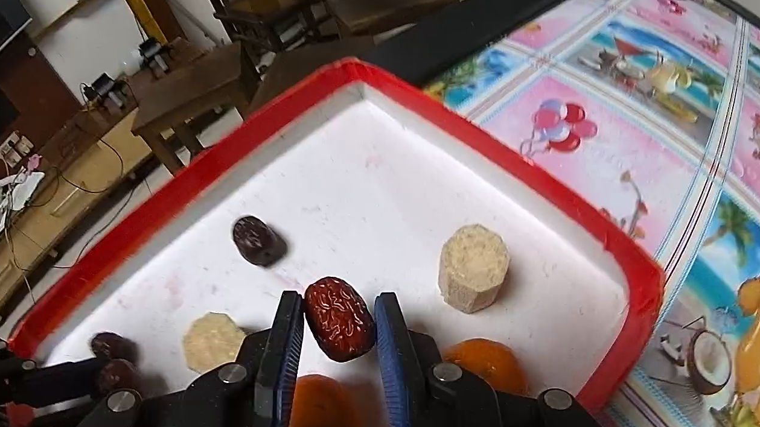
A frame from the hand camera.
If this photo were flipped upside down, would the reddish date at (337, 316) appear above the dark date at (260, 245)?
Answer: yes
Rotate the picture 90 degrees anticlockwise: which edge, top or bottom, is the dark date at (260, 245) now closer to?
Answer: bottom
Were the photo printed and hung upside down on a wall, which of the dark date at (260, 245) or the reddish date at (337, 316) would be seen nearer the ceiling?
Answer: the reddish date
